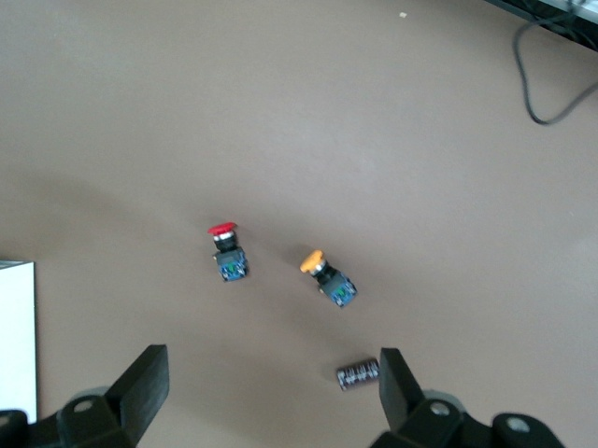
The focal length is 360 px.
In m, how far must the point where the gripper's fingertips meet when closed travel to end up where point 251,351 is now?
0.402

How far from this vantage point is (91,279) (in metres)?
0.544

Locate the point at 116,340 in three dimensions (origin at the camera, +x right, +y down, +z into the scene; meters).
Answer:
(-0.285, 0.177, 0.553)

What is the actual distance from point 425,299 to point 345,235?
0.146 metres

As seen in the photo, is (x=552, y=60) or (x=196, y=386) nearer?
(x=552, y=60)

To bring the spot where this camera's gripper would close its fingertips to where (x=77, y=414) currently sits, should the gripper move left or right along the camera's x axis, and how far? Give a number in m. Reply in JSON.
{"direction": "left", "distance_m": 0.053}

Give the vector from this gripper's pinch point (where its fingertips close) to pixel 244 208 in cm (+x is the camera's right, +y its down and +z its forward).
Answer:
(-7.0, -8.4, 35.2)

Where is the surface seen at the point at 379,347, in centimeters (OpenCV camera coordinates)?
(11.4, 17.8, 52.5)

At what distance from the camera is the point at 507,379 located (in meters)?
0.517

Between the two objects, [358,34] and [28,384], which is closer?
[358,34]

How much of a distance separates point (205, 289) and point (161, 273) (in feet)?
0.229

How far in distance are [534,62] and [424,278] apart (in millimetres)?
319

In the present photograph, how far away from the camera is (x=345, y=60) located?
483mm

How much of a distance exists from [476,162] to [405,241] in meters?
0.143

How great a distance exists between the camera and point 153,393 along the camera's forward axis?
13.5cm

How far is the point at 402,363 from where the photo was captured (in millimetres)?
132

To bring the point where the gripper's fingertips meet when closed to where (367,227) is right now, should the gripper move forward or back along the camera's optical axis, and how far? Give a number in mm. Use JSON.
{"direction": "forward", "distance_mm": 343}

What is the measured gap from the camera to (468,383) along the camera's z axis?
521mm

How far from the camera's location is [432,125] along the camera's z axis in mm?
485

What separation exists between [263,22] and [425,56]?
8.69 inches

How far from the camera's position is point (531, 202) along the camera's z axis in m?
0.487

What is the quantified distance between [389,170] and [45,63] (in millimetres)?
511

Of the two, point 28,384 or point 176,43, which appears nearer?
point 176,43

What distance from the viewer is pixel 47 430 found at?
10.3cm

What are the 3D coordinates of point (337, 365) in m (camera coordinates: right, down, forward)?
(0.054, 0.207, 0.532)
